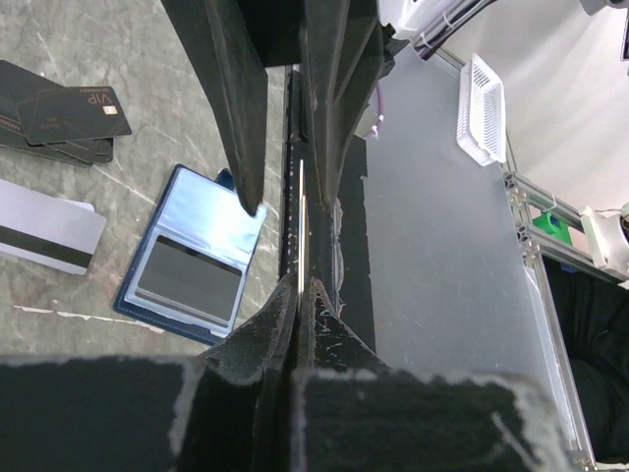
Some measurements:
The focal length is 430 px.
Q1. distance camera pixel (181, 344)
In cm, please.
A1. 36.6 cm

Q2. Is distance camera to pixel (557, 377) smaller than 40 cm?
A2. no

Q3. From the camera's viewpoint, is pixel (29, 256) closer in than pixel (104, 21)?
A3. yes

Q4. What depth would a depth sensor at the camera report for pixel (199, 176) in cm?
A4. 41.3 cm

Q5. Guess how far pixel (15, 304) is from the lens. In cm, please.
A5. 30.9 cm

Q6. Could you estimate how far pixel (410, 59) is from the camera in cm?
A6. 80.9 cm

Q7. Next, the distance between pixel (181, 344) and pixel (29, 256). In cm, please.
A7. 13.5 cm

